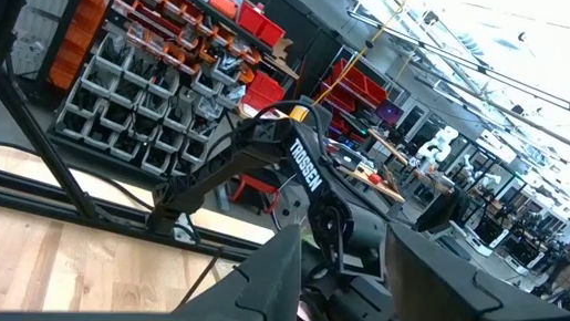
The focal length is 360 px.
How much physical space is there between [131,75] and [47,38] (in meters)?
0.66

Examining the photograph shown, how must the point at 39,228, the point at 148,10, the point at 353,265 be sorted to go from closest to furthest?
the point at 353,265
the point at 39,228
the point at 148,10

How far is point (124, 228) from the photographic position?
2.400 feet

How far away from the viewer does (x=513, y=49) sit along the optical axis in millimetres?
4540

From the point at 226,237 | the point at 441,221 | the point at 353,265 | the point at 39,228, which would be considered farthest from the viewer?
the point at 441,221

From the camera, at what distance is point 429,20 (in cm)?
513.6

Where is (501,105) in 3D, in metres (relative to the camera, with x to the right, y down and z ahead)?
(3.134, -0.792, 5.005)

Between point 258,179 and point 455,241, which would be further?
point 455,241

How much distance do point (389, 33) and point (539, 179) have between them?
293.0cm

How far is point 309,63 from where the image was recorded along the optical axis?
5177mm

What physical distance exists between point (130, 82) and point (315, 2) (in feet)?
12.16

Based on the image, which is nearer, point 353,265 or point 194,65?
point 353,265

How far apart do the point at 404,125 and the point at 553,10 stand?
2154mm

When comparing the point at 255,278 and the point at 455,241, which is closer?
the point at 255,278

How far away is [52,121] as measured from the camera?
227.6 centimetres

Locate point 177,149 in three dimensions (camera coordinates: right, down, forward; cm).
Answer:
(-68.3, -6.4, 234.7)

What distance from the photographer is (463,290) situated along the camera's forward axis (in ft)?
0.20

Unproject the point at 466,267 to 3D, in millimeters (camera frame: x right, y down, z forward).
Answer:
(37, 22, 71)

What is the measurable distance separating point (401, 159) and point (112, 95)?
9.822 feet

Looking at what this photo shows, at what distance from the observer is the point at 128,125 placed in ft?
7.14

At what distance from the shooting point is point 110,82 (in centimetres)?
209.1

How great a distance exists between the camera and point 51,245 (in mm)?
621

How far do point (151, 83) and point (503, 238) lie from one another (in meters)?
4.74
